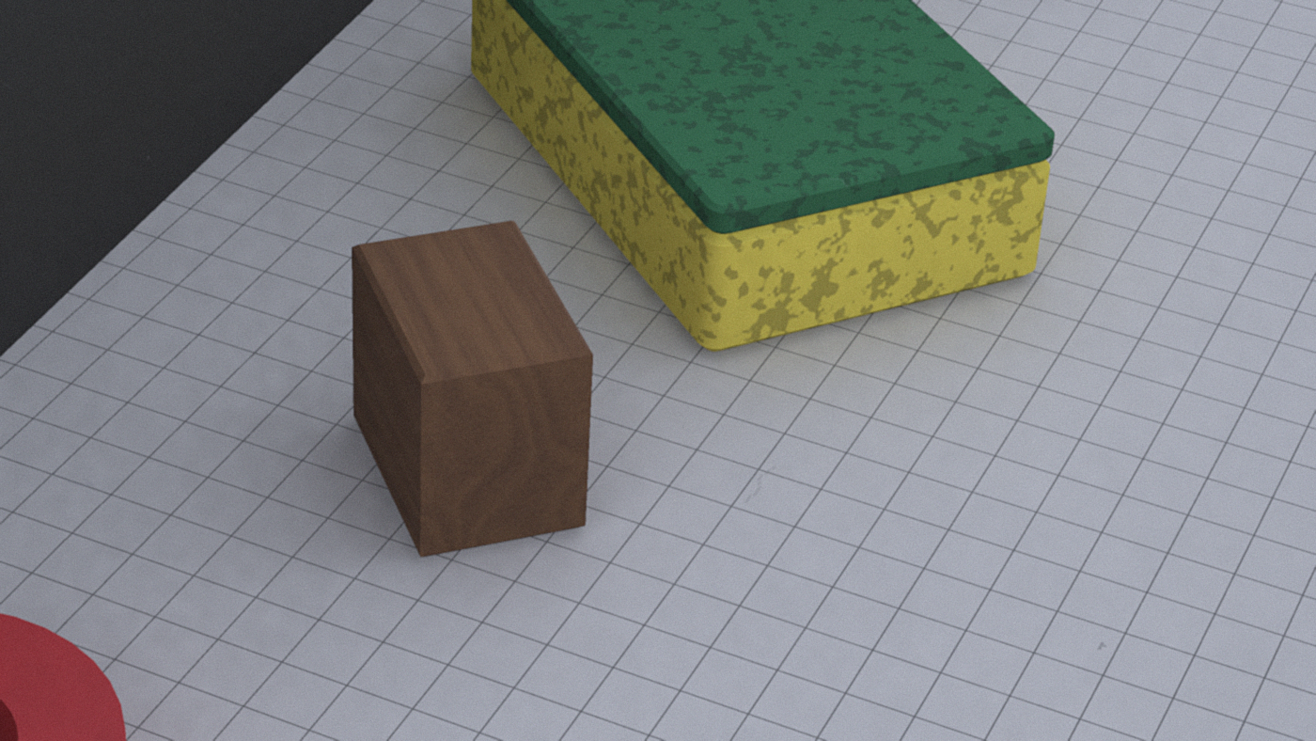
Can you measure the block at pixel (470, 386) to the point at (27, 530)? As the crow flies, the block at pixel (470, 386) to the point at (27, 530) is 81 mm.
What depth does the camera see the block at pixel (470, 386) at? The estimated depth of the block at pixel (470, 386) from the camera is 496 mm.
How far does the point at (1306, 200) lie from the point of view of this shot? The camera is separated from the point at (1306, 200) by 618 mm.
